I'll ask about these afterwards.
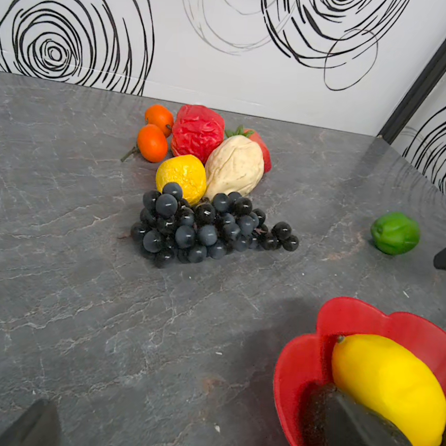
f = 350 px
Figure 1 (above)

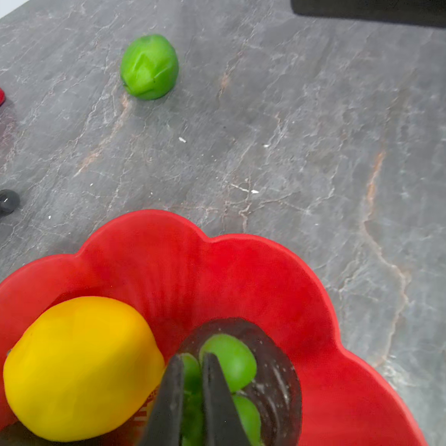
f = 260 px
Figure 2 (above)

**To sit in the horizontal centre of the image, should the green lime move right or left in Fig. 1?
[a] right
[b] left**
b

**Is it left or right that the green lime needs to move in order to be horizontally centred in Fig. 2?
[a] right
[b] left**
a

